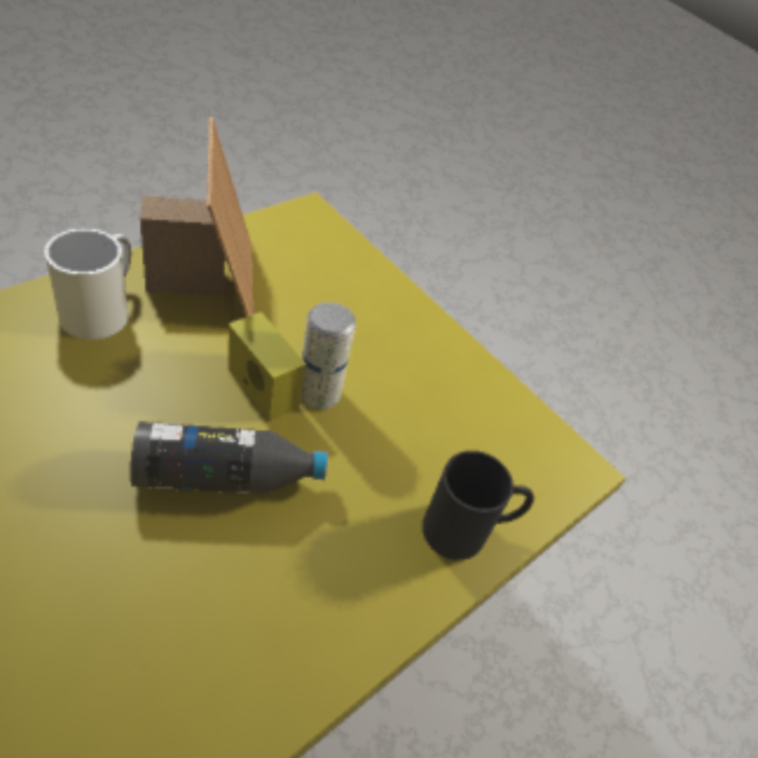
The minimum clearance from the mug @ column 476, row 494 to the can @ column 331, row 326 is 17 centimeters.
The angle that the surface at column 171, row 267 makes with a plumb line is 0 deg.
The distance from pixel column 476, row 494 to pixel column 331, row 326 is 24 centimeters.
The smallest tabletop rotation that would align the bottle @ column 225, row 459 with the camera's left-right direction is 2 deg.
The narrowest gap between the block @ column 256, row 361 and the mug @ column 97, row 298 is 14 centimeters.
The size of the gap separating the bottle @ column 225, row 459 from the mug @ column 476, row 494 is 11 centimeters.
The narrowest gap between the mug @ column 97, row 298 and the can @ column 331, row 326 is 23 centimeters.
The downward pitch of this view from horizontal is 48 deg.
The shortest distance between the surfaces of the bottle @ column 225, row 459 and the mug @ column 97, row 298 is 17 centimeters.
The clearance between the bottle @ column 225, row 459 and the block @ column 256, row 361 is 5 centimeters.
